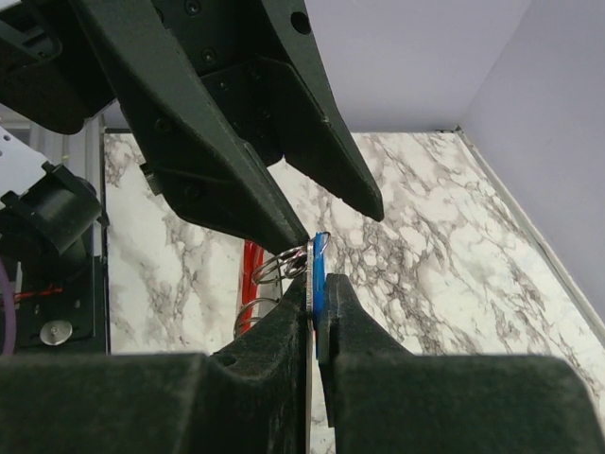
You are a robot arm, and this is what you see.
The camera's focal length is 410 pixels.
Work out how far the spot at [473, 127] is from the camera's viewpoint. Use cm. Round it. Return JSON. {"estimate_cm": 90}
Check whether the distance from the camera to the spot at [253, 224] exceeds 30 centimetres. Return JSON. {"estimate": false}
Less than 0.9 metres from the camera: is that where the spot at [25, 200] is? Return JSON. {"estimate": true}
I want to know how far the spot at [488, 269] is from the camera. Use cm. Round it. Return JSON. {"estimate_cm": 67}
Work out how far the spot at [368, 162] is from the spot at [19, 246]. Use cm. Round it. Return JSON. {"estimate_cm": 55}
